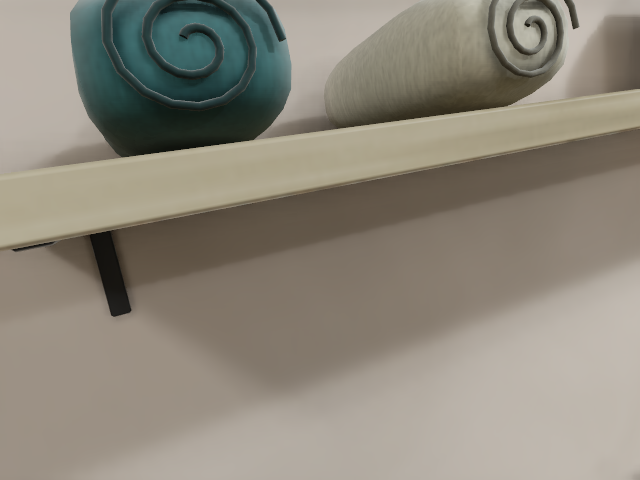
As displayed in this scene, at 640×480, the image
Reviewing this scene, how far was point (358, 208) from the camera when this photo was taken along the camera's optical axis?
1.370ft

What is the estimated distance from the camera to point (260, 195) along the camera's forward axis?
13.1 centimetres

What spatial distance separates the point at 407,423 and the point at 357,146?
0.430 metres

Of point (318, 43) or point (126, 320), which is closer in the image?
point (126, 320)

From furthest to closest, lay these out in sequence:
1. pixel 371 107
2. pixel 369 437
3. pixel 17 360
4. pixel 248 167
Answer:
pixel 369 437 → pixel 17 360 → pixel 371 107 → pixel 248 167

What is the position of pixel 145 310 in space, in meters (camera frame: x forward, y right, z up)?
(0.347, -0.152, -0.061)

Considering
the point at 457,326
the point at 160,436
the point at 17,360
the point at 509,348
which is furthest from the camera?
the point at 509,348

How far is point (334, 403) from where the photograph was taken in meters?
0.434

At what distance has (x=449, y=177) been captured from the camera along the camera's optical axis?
459mm

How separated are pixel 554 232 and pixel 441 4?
0.432m

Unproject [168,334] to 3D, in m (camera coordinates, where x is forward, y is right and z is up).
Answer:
(0.357, -0.136, -0.085)

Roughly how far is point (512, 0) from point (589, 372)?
604 millimetres

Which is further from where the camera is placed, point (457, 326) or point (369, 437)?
point (457, 326)

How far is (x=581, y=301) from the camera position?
1.901 feet

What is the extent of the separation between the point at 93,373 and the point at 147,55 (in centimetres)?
29.6

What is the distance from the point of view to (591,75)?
0.532 metres

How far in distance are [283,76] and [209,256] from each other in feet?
0.759

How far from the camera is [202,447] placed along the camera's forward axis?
382 millimetres

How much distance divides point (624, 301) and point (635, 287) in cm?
3.2

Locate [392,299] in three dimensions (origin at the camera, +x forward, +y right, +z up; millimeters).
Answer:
(448, 82, -67)

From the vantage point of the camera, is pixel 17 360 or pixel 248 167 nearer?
pixel 248 167

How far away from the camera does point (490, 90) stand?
0.216 meters

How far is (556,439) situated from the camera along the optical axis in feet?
1.950
